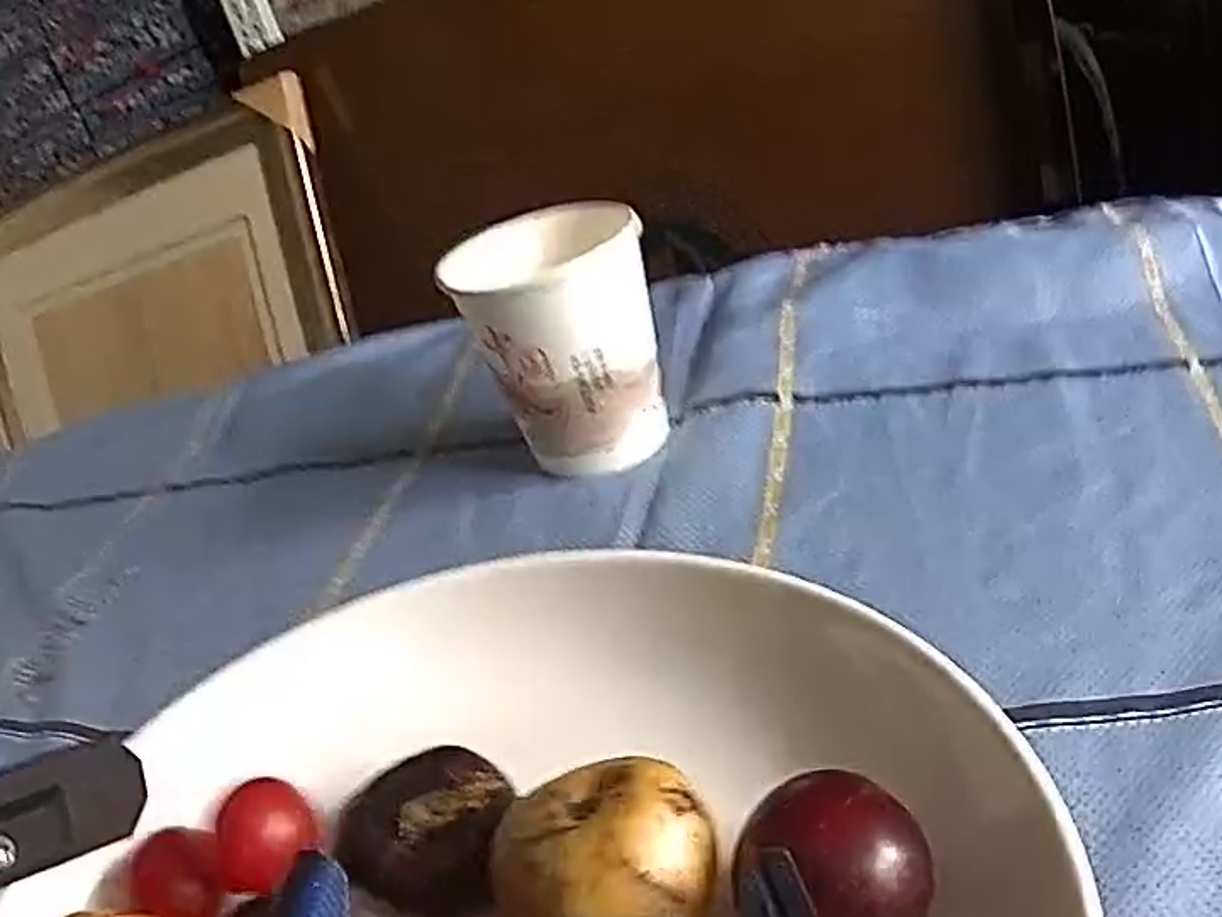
When the white plate at pixel 982,763 is moved over to the white paper cup, does it end up farther from the camera or closer to it?
Options: closer | farther
farther
If someone slid the white paper cup over to the white plate at pixel 982,763, would it travel up or down in the frame?
Options: down | up
down
To reach the white plate at pixel 982,763, which way would the white paper cup need to slide across the image, right or left?
Options: right | left
right
